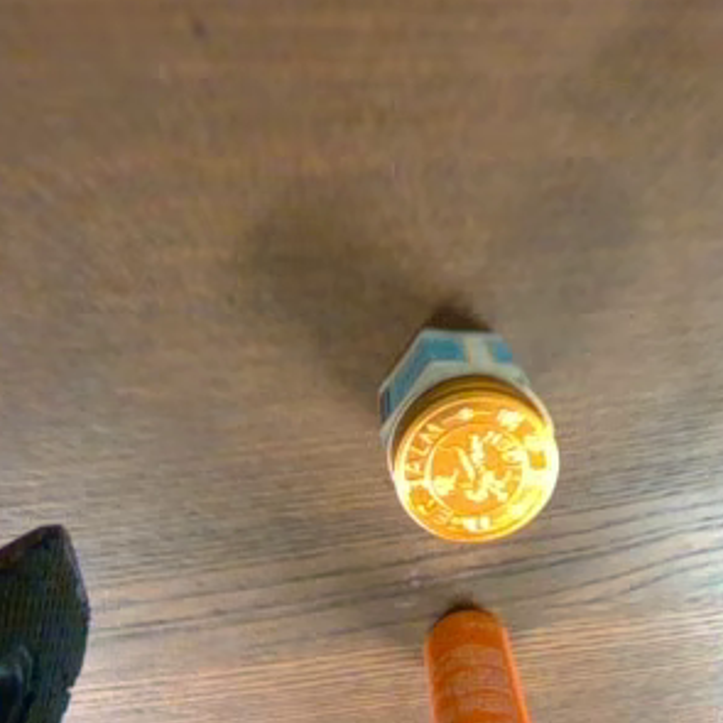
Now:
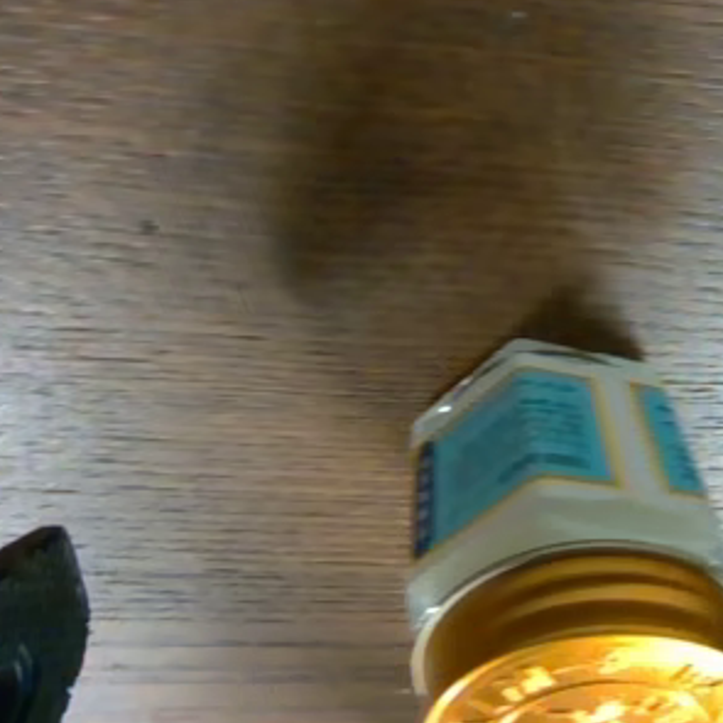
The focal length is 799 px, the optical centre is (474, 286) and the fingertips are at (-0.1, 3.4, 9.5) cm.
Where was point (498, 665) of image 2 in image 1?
[422, 423]
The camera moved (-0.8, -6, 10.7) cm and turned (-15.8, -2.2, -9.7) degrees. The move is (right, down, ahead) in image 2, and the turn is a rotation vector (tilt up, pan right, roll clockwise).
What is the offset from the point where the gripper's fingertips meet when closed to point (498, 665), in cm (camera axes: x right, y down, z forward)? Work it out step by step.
Same point in image 1: (422, 423)
Lens distortion: small
Without the rotation = (422, 423) rotated by (15.8, 2.2, 9.7) degrees = (450, 194)
Disparity in y = 194 - 665 = -471 px
Pixels from centre = 194 - 286 = -92 px
Depth = (focal length * move down - pixels from centre * move ahead) / disparity = (799 * (-6) - (-92) * 10.7) / (-471) = (-4794 - (-984.4)) / (-471) = -3809.6 / (-471) = 8.1 cm
Right of the camera = (x - centre x) * depth / focal length = (498 - 474) * 8.1 / 799 = 0.2 cm
Down from the camera = (y - centre y) * depth / focal length = (665 - 286) * 8.1 / 799 = 3.8 cm
From the fingertips = (right, down, depth) - fingertips = (0.2, 3.8, 8.1) - (-0.1, 3.4, 9.5) = (0.3, 0.4, -1.4) cm
Between the fingers? yes
